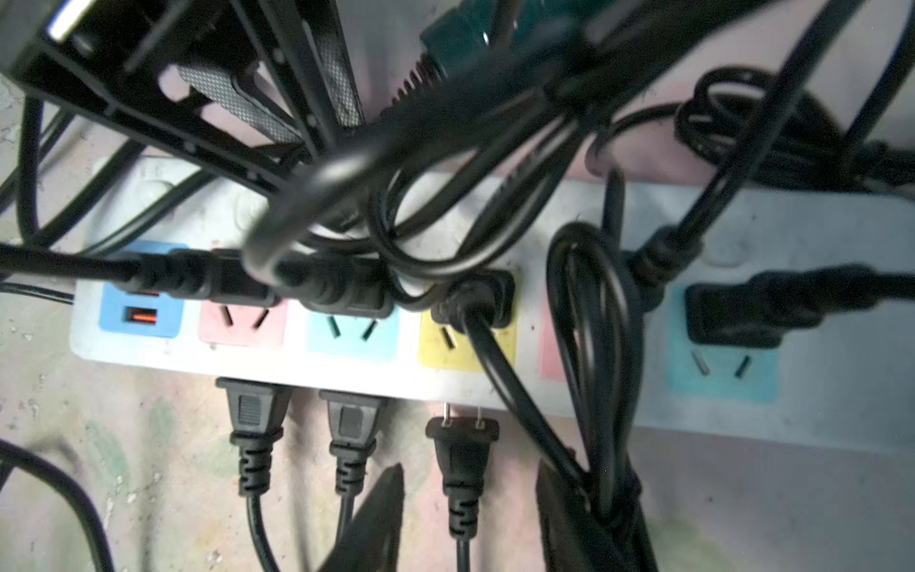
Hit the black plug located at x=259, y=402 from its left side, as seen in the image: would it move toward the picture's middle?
Yes

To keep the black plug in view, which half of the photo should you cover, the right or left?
Right

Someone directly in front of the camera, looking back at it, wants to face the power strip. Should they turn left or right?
Left

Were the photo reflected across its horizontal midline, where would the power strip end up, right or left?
Right

